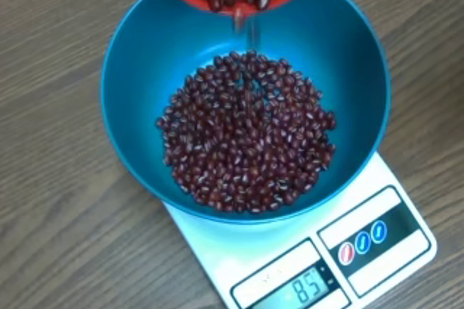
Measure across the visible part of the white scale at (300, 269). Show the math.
Real size ≈ 15.2 cm
Edges: (217, 289), (395, 178)
Size in pixels = √((395 − 217)² + (289 − 178)²) = 210 px
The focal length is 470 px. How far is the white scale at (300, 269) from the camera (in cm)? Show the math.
Distance from the camera = focal length × real size ÷ size in pixels = 470 × 15.2 ÷ 210 = 34.0 cm
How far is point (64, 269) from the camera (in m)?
0.342
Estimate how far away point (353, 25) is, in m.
0.291
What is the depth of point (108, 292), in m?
0.339
